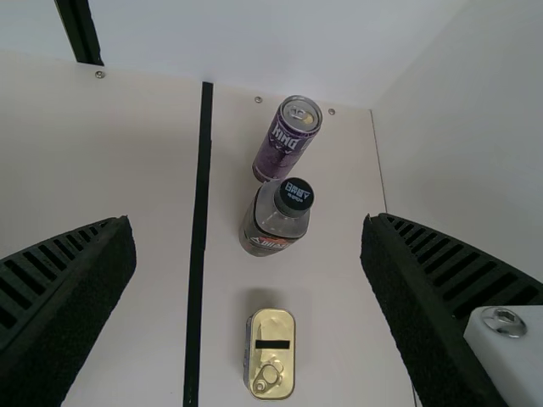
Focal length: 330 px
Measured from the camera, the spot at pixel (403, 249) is 9.1 cm away.
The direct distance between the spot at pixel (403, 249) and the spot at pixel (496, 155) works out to 37.7 cm.
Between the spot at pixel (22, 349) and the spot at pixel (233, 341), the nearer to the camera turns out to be the spot at pixel (22, 349).
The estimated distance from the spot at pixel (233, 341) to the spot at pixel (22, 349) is 40.1 cm.
